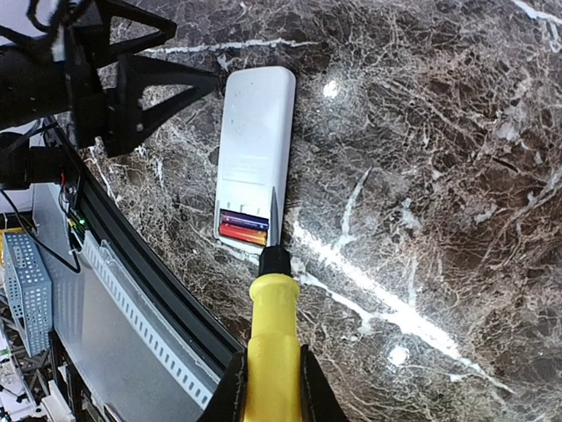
The actual distance between the yellow-handled screwdriver at (x=272, y=333) and the spot at pixel (x=325, y=96) is close to 15.7 centimeters.
The actual distance between the spot at pixel (x=51, y=200) and the spot at pixel (x=285, y=90) is close to 54.8 centimeters.
The actual distance between the spot at pixel (x=209, y=287) and the spot at pixel (x=234, y=132) is close to 13.8 centimeters.
The actual distance between the spot at pixel (x=318, y=269) and the spot at pixel (x=247, y=200) is close to 6.9 centimeters.
The range from the camera to the yellow-handled screwdriver at (x=272, y=333) is 8.8 centimeters.
From where the picture was taken, the spot at pixel (x=318, y=269) is about 20.3 centimeters away.
The camera is separated from the spot at pixel (x=325, y=96) by 18.9 centimeters.
